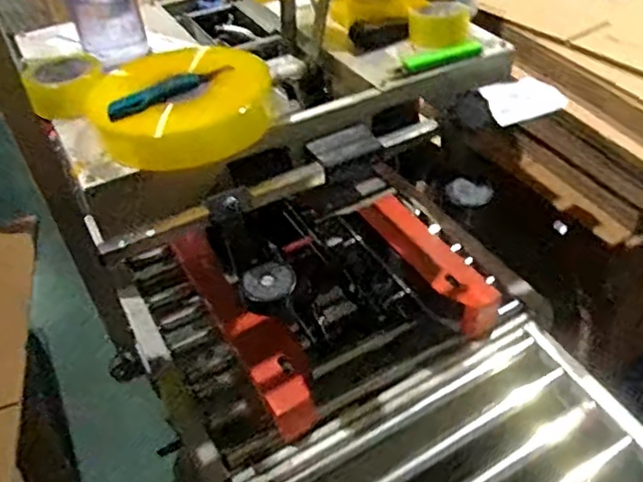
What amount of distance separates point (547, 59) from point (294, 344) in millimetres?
715

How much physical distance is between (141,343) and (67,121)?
0.47 m

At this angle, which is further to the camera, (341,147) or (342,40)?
(342,40)

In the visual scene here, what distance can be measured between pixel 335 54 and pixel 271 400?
551 mm

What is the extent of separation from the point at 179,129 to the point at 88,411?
39.87 inches

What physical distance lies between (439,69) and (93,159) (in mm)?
508

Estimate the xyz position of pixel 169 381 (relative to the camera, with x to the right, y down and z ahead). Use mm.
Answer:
(-273, 253, 1128)

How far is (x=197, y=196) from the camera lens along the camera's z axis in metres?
0.84

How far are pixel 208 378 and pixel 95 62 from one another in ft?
1.82

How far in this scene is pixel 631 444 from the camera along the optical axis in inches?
37.84

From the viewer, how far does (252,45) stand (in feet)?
3.38

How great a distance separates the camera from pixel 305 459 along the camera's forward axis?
3.183ft

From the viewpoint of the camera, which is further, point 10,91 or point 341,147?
point 10,91

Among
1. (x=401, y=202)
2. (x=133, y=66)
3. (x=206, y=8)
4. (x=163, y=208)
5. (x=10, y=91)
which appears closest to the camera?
(x=163, y=208)

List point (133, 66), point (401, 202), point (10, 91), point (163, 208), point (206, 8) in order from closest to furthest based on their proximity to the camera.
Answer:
point (163, 208)
point (133, 66)
point (10, 91)
point (206, 8)
point (401, 202)

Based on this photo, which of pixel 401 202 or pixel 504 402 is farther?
pixel 401 202

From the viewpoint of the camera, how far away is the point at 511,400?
104.9 cm

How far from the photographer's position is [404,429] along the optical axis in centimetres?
101.2

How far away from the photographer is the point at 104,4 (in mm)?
905

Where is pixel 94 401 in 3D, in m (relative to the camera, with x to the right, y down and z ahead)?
(-0.563, 0.400, 1.571)

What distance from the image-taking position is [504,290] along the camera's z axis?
46.83 inches

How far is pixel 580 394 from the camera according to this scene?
3.318 ft

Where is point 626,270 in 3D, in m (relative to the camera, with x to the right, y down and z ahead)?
(0.605, 0.057, 1.193)
